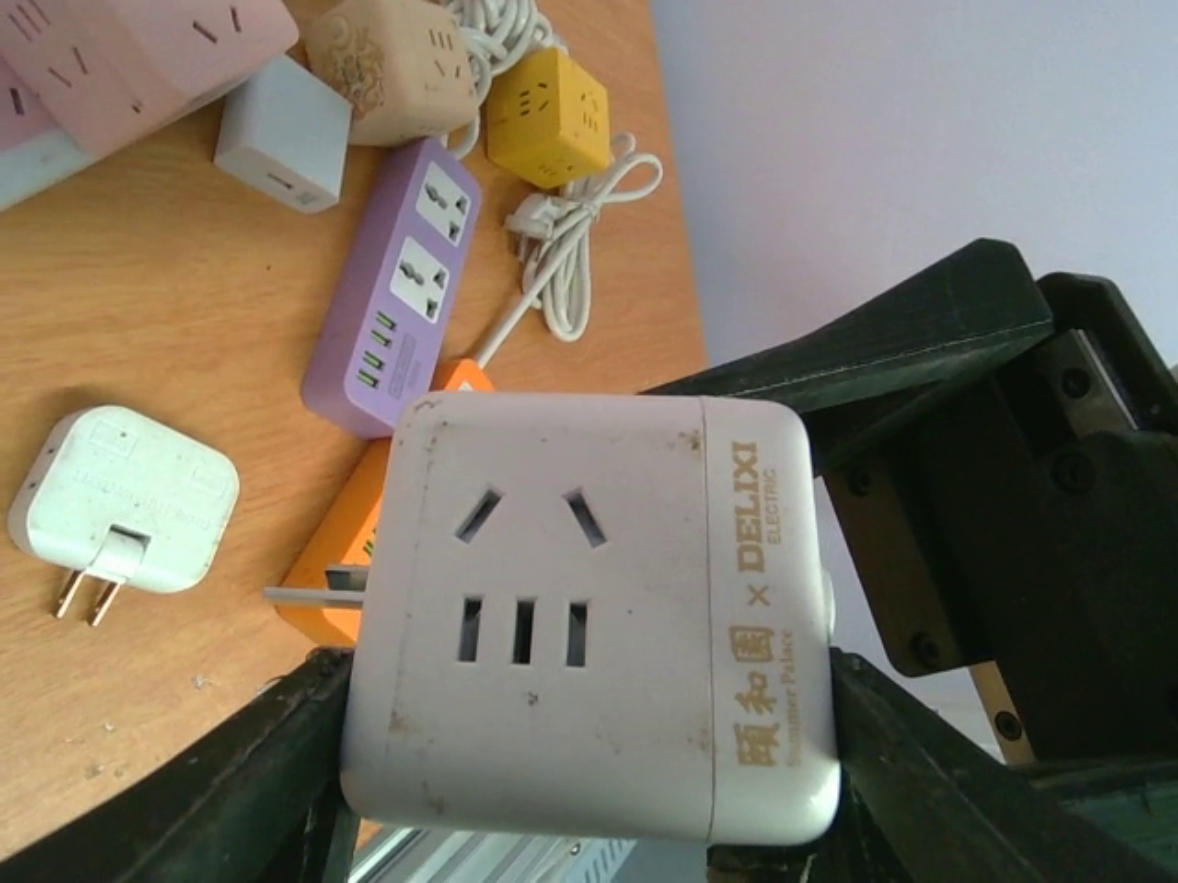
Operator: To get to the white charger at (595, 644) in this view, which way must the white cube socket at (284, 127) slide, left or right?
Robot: Right.
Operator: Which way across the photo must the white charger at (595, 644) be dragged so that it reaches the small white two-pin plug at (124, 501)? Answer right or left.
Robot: Left.
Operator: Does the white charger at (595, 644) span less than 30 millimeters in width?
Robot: No.
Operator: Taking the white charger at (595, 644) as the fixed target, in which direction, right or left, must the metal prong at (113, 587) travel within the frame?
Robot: Right.
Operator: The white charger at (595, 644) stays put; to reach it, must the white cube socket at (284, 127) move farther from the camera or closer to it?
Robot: Closer.
